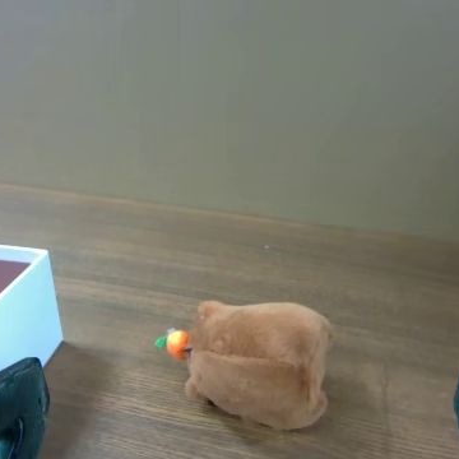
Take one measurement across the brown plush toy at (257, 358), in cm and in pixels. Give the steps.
Physical size ≈ 7.6 cm
Endpoints: (255, 421), (260, 304)
Size in pixels = √((260 - 255)² + (421 - 304)²) = 117 px
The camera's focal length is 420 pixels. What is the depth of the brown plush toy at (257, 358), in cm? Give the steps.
Distance from the camera = focal length · physical size / size in pixels = 420 · 7.6 / 117 = 27.3 cm
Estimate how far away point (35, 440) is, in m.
0.090
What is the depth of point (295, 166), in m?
0.601
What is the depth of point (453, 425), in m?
0.316
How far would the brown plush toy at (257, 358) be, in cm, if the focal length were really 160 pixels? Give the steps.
Distance from the camera = focal length · physical size / size in pixels = 160 · 7.6 / 117 = 10.4 cm
